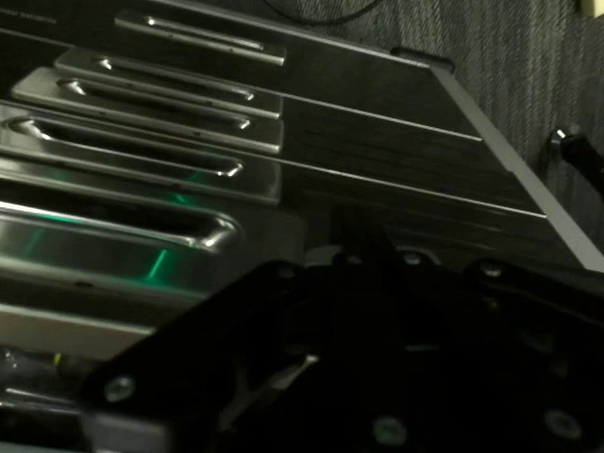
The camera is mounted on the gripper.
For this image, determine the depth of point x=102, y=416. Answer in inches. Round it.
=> Its depth is about 3 in.
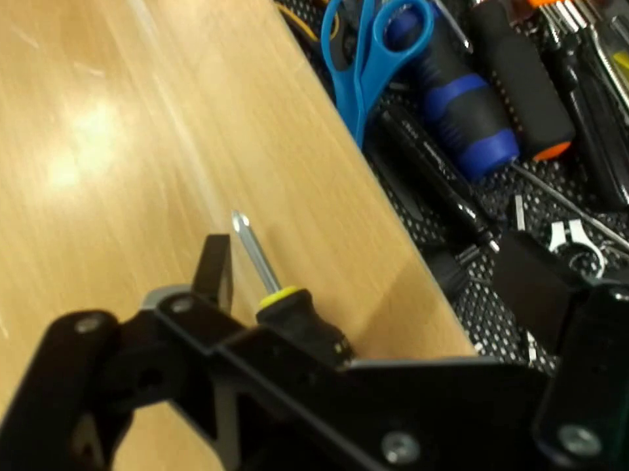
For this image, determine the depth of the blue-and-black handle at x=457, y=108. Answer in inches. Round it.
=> Its depth is about 12 in.
